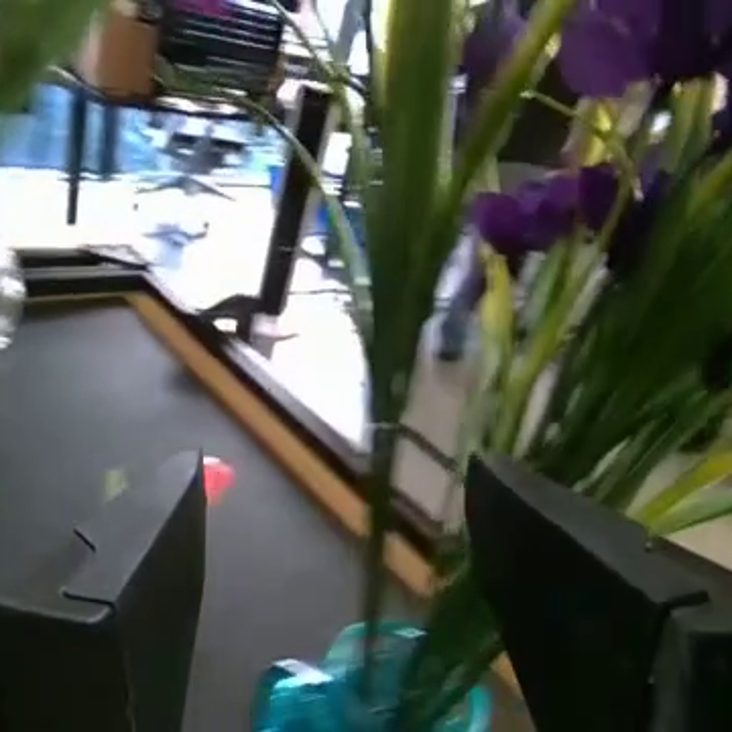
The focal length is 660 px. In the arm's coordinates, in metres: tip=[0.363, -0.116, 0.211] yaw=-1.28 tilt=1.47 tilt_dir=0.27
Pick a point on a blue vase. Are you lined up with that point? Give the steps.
Blue vase: at (310, 702)
Where the gripper would land if lowered vertically: below the image
Offset right in the image ~ 0.019 m
Offset up in the image ~ 0.046 m
Image right, in the arm's axes = (cos(yaw), sin(yaw)) = (cos(-1.28), sin(-1.28)) = (0.287, -0.958)
Image up, in the arm's axes = (-sin(yaw), cos(yaw)) = (0.958, 0.287)
Move = offset right * image right + offset up * image up = 0.019 * (0.287, -0.958) + 0.046 * (0.958, 0.287) = (0.050, -0.005) m
New position = tip + move = (0.363, -0.116) + (0.050, -0.005) = (0.413, -0.121) m
Length of the move = sqrt(0.050**2 + (-0.005)**2) = 0.050 m
Lined up (within 0.02 m)? 0.050 >= 0.02, so no
